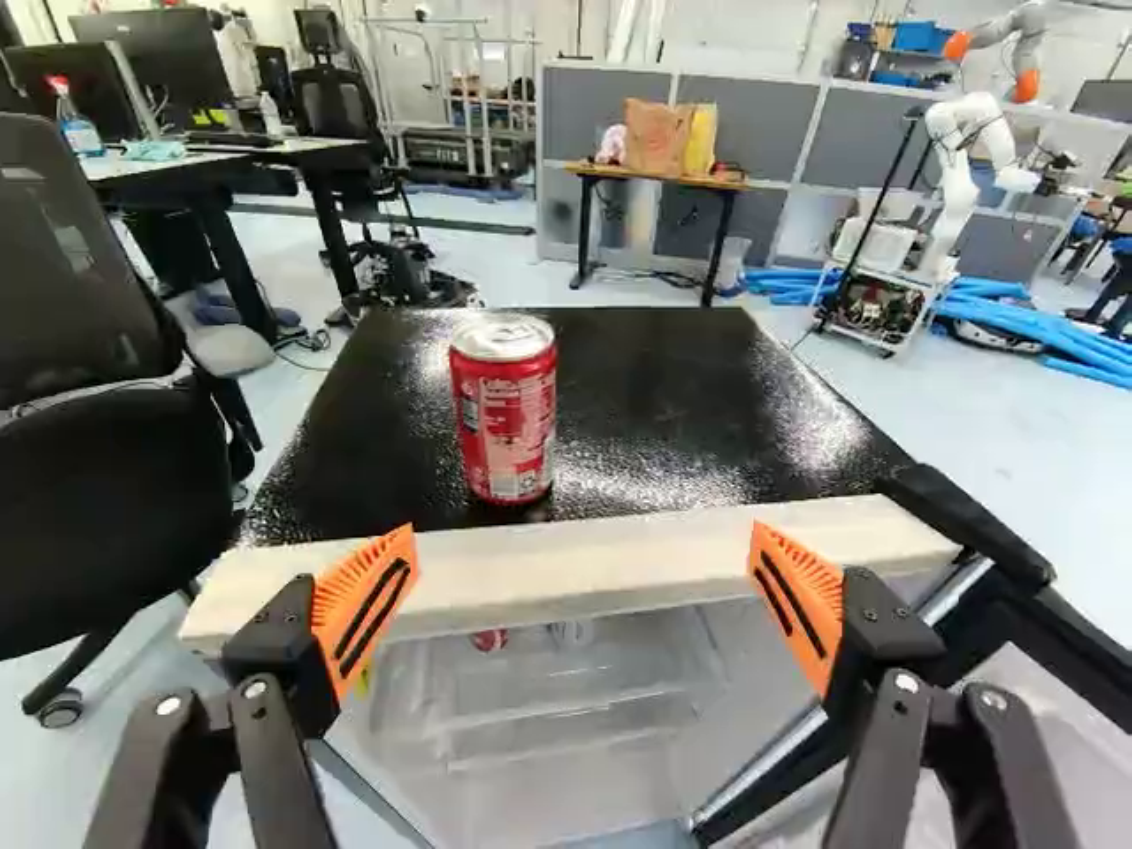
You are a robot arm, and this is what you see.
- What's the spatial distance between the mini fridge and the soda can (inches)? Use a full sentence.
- The real-world distance between the mini fridge and the soda can is approximately 7.9 inches.
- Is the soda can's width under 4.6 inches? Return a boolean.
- true
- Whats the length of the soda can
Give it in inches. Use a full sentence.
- At full length, the soda can measures close to 4.5 inches.
